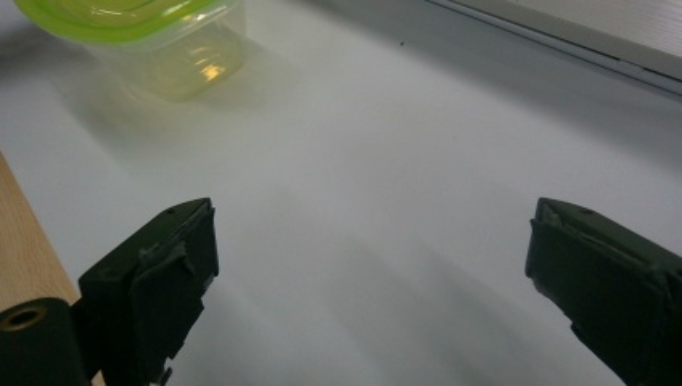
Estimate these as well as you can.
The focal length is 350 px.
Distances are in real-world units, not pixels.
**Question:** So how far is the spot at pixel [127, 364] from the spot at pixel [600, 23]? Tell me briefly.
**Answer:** Roughly 222 mm.

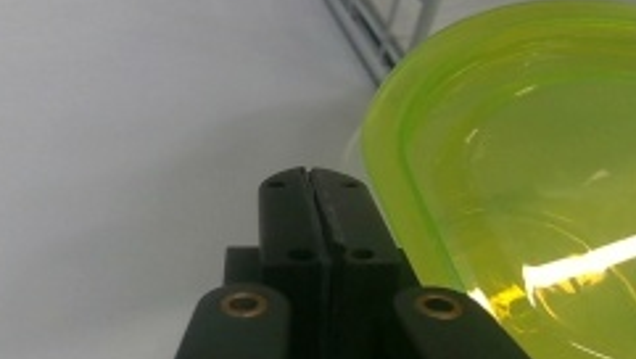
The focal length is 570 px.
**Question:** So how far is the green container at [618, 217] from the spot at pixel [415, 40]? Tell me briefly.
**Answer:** Roughly 81 mm.

